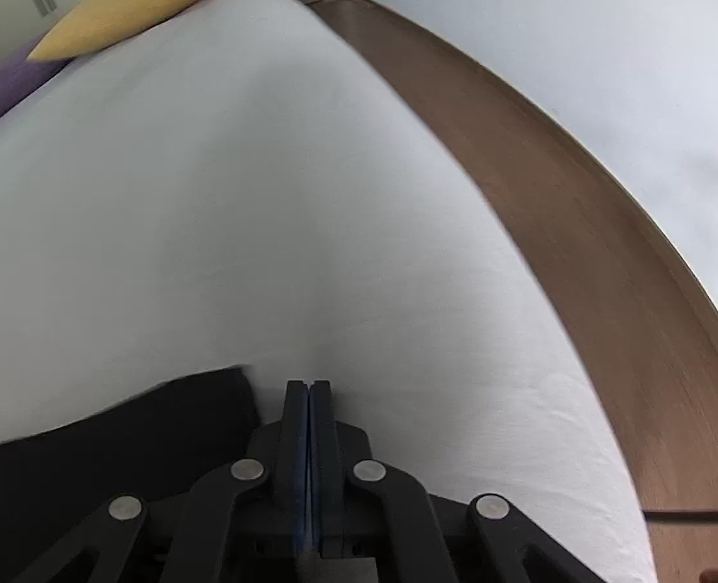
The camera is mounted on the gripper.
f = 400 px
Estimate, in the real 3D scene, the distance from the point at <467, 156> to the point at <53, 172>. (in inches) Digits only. 41.5
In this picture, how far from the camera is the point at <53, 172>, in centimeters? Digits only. 27.6
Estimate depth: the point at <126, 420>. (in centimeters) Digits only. 12.4
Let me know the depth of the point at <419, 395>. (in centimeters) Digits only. 11.4
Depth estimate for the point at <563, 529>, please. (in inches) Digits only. 3.3
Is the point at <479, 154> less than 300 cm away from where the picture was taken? yes
